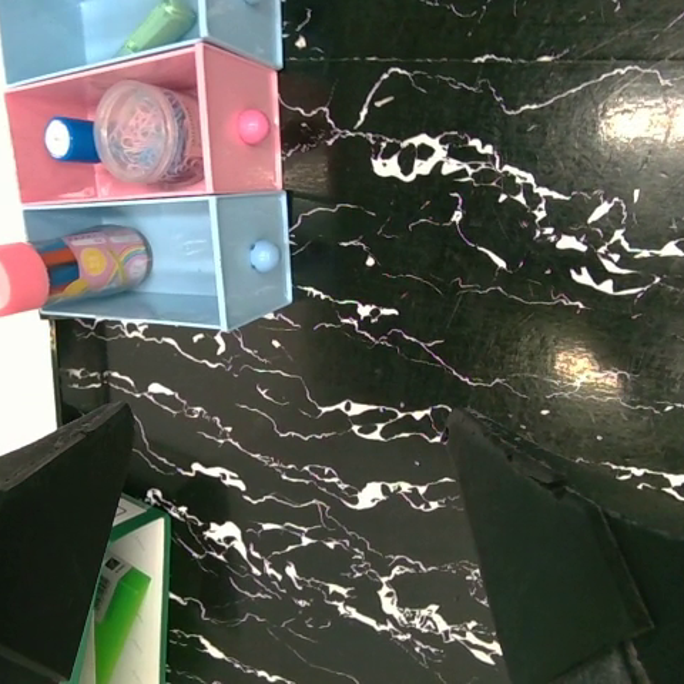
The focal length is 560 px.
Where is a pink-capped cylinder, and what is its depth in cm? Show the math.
Position in the image: (106, 260)
Edge pixels: (51, 241), (62, 300)
Size in pixels = √((62 − 51)² + (300 − 241)²) = 60 px
Actual size ≈ 3.7 cm
Distance from the camera = focal length × actual size ÷ size in pixels = 560 × 3.7 ÷ 60 = 34.5 cm
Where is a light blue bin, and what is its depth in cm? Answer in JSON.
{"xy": [204, 284], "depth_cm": 40.0}
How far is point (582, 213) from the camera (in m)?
0.280
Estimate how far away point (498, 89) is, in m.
0.285
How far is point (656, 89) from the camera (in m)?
0.254
